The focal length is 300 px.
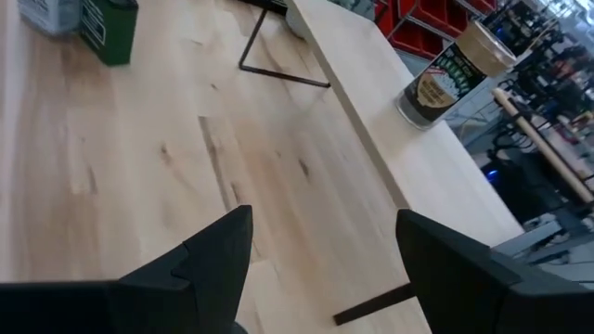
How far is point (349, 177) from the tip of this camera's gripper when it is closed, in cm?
38.0

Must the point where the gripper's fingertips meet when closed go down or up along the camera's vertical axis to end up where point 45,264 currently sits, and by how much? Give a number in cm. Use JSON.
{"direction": "down", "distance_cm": 5.4}

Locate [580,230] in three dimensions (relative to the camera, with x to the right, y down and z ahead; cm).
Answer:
(201.9, 44.2, 212.8)

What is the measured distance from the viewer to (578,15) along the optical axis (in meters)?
2.73

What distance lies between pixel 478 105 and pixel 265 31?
3583mm

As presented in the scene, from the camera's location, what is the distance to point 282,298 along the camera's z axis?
1.010 ft

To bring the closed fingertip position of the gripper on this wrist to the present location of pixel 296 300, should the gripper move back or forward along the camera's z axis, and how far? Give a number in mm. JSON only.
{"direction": "forward", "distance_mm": 205}

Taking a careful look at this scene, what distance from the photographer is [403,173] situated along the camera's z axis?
11.03 inches

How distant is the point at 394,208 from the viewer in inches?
19.68

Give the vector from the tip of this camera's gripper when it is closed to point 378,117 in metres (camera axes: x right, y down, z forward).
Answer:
(0.075, -0.073, 0.209)

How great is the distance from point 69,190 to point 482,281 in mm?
309

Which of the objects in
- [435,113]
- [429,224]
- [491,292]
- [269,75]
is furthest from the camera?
[269,75]

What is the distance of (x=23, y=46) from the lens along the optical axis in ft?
1.02

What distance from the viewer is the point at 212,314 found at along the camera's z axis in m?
0.07

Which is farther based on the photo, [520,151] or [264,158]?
[520,151]

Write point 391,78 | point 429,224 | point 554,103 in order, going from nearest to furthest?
point 429,224 → point 391,78 → point 554,103

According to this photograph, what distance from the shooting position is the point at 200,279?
0.06m

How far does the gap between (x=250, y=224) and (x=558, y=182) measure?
114.62 inches

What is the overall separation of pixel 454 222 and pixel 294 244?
17.2cm

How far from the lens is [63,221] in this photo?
0.24 m

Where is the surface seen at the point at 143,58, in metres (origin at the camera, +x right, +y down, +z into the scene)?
(-0.202, -0.144, 0.391)

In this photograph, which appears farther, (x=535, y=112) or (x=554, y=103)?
(x=554, y=103)

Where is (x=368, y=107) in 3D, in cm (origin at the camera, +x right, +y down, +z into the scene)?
(7.6, -6.6, 32.1)

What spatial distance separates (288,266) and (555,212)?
2.55 m

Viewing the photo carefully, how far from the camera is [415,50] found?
10.856 feet

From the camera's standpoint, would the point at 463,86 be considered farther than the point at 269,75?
No

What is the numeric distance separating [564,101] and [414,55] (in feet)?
5.07
